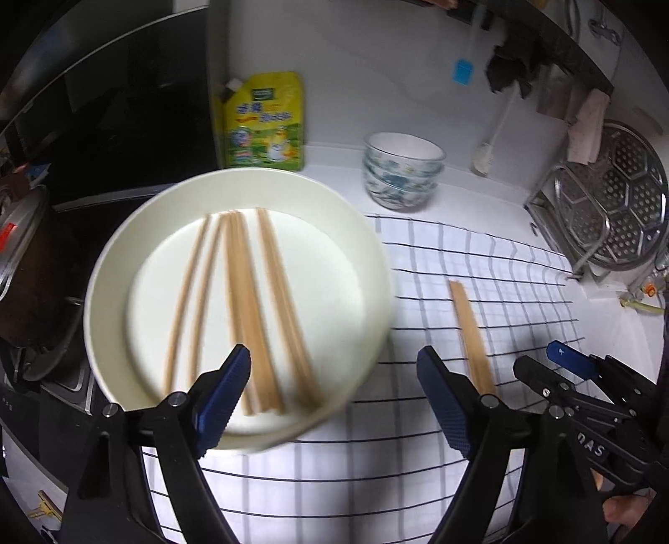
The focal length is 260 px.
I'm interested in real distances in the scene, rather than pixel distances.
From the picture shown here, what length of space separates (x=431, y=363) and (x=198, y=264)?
0.825 ft

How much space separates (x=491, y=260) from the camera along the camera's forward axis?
0.345 meters

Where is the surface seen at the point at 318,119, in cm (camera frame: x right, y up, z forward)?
(-2.5, 26.8, 36.5)

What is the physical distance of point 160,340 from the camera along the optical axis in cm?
20.2

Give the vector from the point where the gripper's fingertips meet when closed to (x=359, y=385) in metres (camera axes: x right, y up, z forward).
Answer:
(0.017, -0.034, 0.028)

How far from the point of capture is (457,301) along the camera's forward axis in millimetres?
299

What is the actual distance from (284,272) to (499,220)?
1.438 feet

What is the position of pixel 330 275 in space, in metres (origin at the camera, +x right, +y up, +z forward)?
(-0.003, 0.005, 0.270)

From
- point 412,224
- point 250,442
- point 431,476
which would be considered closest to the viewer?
point 250,442

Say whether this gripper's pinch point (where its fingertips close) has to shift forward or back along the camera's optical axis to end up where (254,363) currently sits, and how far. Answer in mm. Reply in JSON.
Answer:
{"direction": "forward", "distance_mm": 73}

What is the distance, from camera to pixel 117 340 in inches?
7.09

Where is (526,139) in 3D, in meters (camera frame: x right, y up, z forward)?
(0.395, 0.289, 0.356)

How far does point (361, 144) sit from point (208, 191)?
276 mm

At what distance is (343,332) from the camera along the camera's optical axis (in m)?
0.237

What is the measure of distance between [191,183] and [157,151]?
0.489ft

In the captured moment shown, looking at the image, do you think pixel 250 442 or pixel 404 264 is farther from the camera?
pixel 404 264

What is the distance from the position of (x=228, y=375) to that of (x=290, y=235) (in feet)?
0.737

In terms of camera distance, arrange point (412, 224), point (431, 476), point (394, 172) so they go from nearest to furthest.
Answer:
point (431, 476)
point (394, 172)
point (412, 224)

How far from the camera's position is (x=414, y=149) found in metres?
0.353

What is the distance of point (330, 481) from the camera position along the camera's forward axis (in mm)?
176

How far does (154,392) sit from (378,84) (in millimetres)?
491

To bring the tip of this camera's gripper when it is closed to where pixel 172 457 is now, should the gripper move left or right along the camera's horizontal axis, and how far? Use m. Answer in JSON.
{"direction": "left", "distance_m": 0.043}

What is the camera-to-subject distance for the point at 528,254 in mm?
339

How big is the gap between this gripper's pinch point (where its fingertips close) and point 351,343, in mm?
104

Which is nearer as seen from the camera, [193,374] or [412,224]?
[193,374]

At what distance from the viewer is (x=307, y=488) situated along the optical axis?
170 millimetres
